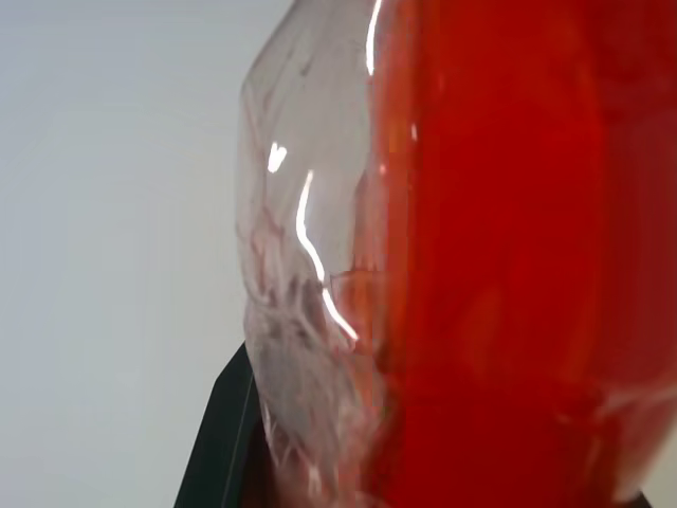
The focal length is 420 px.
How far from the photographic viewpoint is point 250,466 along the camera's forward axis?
0.202ft

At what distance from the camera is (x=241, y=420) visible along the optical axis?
0.066 m

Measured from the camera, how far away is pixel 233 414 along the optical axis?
6.7 centimetres

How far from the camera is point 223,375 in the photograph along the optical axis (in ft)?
0.245

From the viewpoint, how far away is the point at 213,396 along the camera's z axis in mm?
70
